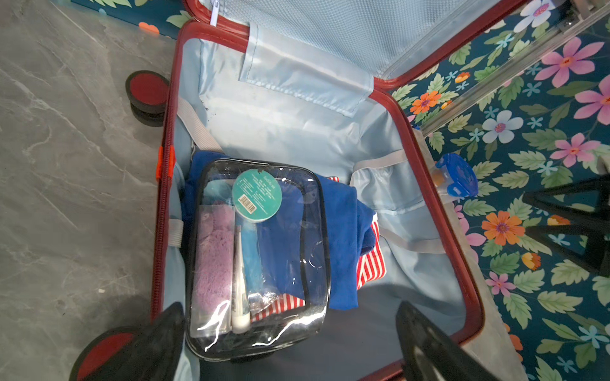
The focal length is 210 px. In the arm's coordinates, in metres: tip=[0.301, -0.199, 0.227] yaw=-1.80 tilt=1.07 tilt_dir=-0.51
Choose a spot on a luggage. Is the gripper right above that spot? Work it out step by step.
Luggage: pixel (284, 85)
Spot straight below the gripper: (226, 323)
Error right in the picture ≈ 0.046 m
Error up in the picture ≈ 0.337 m
Picture right, in the arm's axes = (cos(yaw), sin(yaw)) = (cos(-1.80), sin(-1.80)) = (-0.227, -0.974)
Picture up, in the arm's axes = (-sin(yaw), cos(yaw)) = (0.974, -0.227)
Move = error right × picture right + error up × picture up = 0.046 × (-0.227, -0.974) + 0.337 × (0.974, -0.227) = (0.318, -0.121) m
Goal = tip + move = (0.301, -0.199) + (0.318, -0.121) = (0.619, -0.320) m
Distance to move = √(0.318² + (-0.121)²) = 0.340 m
Lined up (within 0.02 m)? 0.340 ≥ 0.02, so no
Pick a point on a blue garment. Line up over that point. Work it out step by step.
Blue garment: pixel (350, 215)
Spot straight below the gripper: (226, 323)
Error right in the picture ≈ 0.149 m
Error up in the picture ≈ 0.123 m
Picture right, in the arm's axes = (cos(yaw), sin(yaw)) = (cos(-1.80), sin(-1.80)) = (-0.227, -0.974)
Picture up, in the arm's axes = (-sin(yaw), cos(yaw)) = (0.974, -0.227)
Move = error right × picture right + error up × picture up = 0.149 × (-0.227, -0.974) + 0.123 × (0.974, -0.227) = (0.086, -0.173) m
Goal = tip + move = (0.301, -0.199) + (0.086, -0.173) = (0.387, -0.372) m
Distance to move = √(0.086² + (-0.173)²) = 0.193 m
Lined up before moving (within 0.02 m)? 0.193 ≥ 0.02, so no
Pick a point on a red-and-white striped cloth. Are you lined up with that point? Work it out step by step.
Red-and-white striped cloth: pixel (371, 265)
Spot straight below the gripper: (226, 323)
Error right in the picture ≈ 0.216 m
Error up in the picture ≈ 0.073 m
Picture right, in the arm's axes = (cos(yaw), sin(yaw)) = (cos(-1.80), sin(-1.80)) = (-0.227, -0.974)
Picture up, in the arm's axes = (-sin(yaw), cos(yaw)) = (0.974, -0.227)
Move = error right × picture right + error up × picture up = 0.216 × (-0.227, -0.974) + 0.073 × (0.974, -0.227) = (0.022, -0.227) m
Goal = tip + move = (0.301, -0.199) + (0.022, -0.227) = (0.323, -0.426) m
Distance to move = √(0.022² + (-0.227)²) = 0.228 m
Lined up (within 0.02 m)? 0.228 ≥ 0.02, so no
